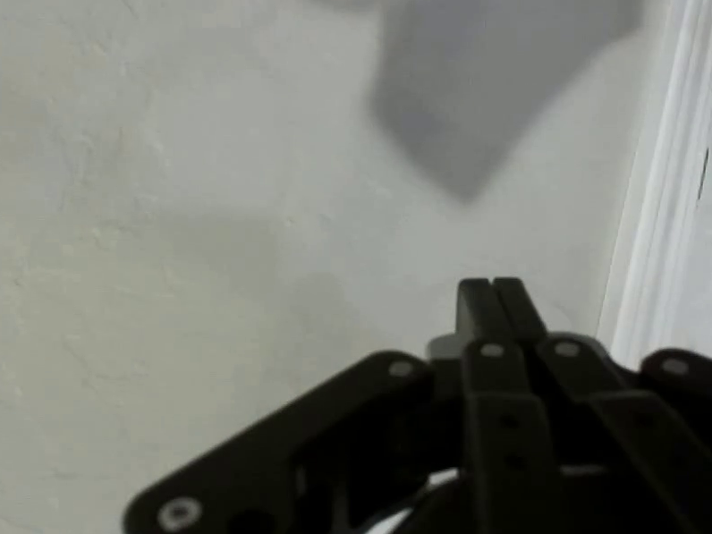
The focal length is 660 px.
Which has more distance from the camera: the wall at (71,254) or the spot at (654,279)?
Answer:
spot at (654,279)
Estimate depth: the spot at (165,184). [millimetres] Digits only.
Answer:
276
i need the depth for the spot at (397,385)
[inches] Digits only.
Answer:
4.5
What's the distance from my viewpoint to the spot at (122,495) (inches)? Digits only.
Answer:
9.5
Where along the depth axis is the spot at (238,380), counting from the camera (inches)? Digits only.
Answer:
10.6
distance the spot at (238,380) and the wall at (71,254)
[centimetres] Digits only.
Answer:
8.1
